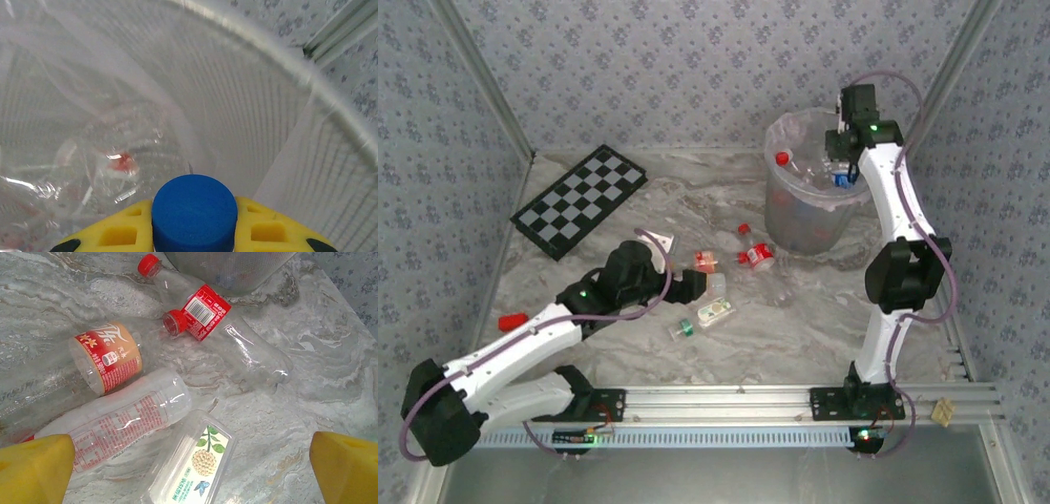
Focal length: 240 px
How far are the pincers' tips from the loose bottles at (200, 313) in cm?
22.0 centimetres.

